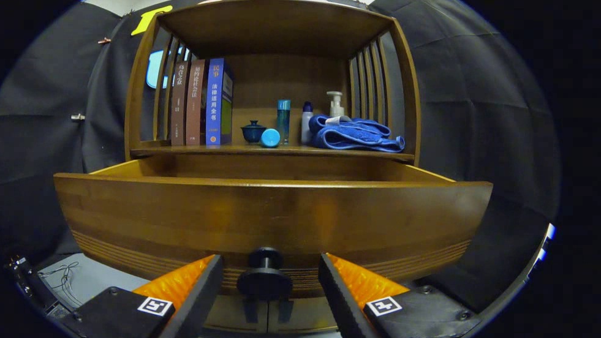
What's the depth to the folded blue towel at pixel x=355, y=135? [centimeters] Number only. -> 36.5
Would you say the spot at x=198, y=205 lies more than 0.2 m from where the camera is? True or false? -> False
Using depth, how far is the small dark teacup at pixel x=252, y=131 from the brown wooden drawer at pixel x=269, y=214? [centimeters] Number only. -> 42.7
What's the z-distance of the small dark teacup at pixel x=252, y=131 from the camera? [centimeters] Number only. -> 52.0
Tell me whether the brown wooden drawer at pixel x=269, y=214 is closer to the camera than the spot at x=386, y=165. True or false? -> True
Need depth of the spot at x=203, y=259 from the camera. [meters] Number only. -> 0.117
